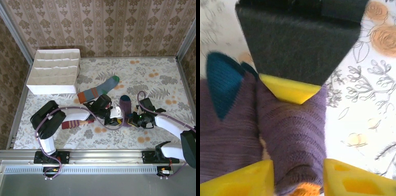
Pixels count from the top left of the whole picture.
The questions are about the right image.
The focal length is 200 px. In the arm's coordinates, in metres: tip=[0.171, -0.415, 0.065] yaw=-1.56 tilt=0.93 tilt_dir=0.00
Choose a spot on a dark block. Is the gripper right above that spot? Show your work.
Dark block: pixel (296, 40)
Where the gripper would land: (296, 171)
Offset right in the picture: about 0.001 m
Offset up in the picture: about 0.053 m
Picture right, in the arm's axes = (cos(yaw), sin(yaw)) = (cos(-1.56), sin(-1.56)) = (0.011, -1.000)
Picture up, in the arm's axes = (-sin(yaw), cos(yaw)) = (1.000, 0.011)
Move = offset right * picture right + offset up * picture up = 0.001 * (0.011, -1.000) + 0.053 * (1.000, 0.011) = (0.053, 0.000) m
Goal = tip + move = (0.171, -0.415) + (0.053, 0.000) = (0.224, -0.415) m
Distance to move = sqrt(0.053^2 + 0.000^2) = 0.053 m
Lined up (within 0.02 m)? 0.053 >= 0.02, so no
